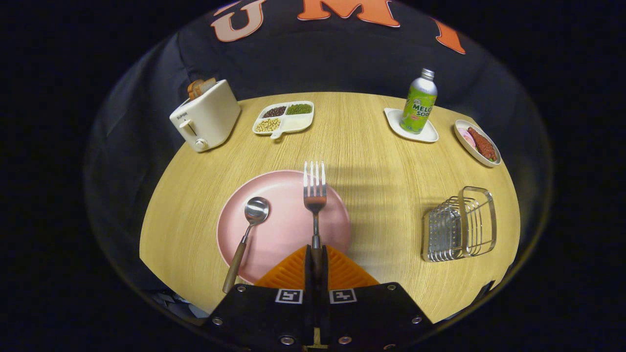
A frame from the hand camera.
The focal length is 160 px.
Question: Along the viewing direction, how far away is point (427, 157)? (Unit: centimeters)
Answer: 29.1 cm

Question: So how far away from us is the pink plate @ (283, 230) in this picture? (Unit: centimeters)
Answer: 23.8 cm

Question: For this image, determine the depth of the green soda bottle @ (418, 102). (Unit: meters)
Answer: 0.247 m

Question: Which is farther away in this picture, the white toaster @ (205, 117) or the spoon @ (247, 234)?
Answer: the white toaster

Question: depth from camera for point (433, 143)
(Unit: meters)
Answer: 0.313 m

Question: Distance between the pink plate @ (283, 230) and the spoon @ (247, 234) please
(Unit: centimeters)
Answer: 6.0 cm

